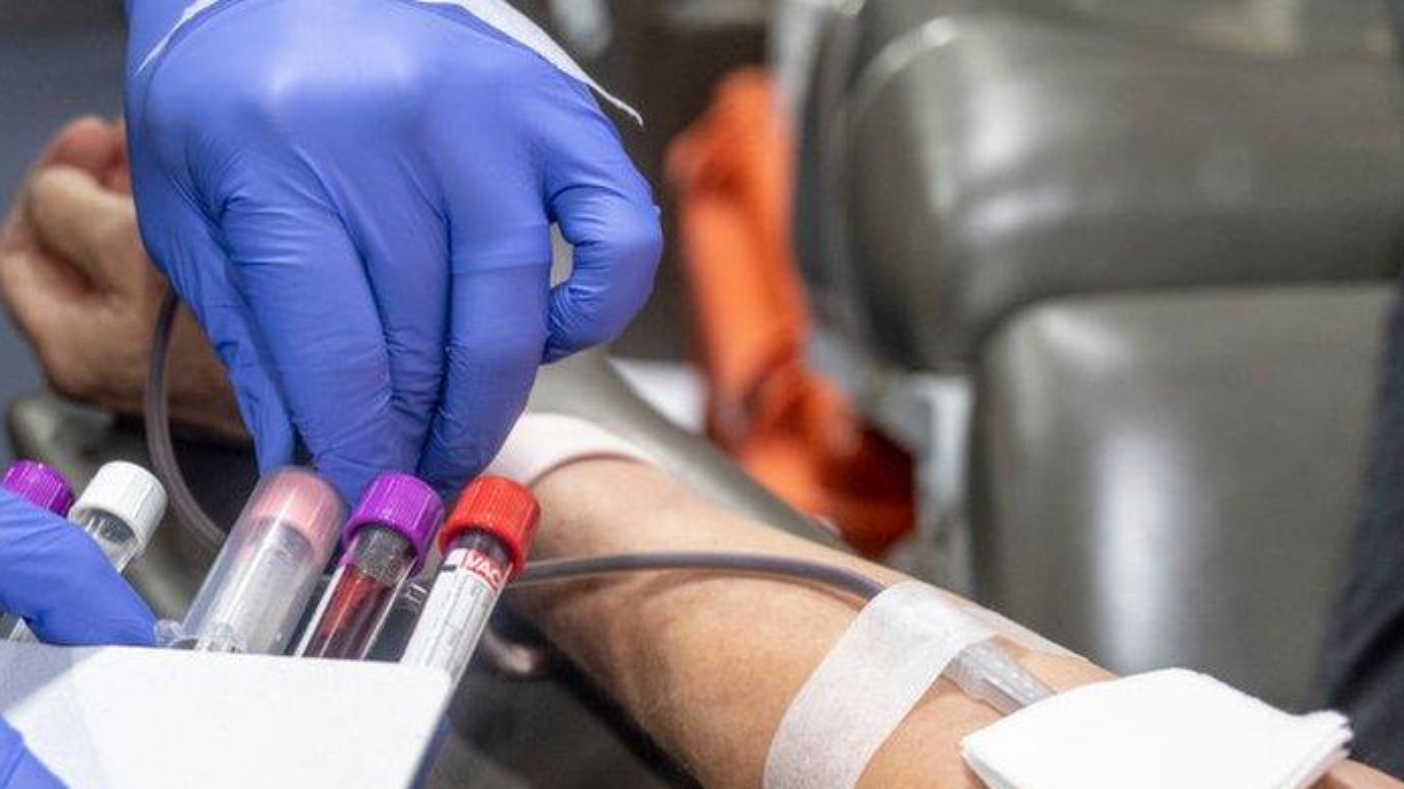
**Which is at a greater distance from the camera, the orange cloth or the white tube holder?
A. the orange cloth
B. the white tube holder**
A.

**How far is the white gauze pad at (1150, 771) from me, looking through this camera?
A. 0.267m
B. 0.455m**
B.

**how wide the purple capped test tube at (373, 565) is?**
0.015m.

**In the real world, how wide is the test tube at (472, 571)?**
0.014m.

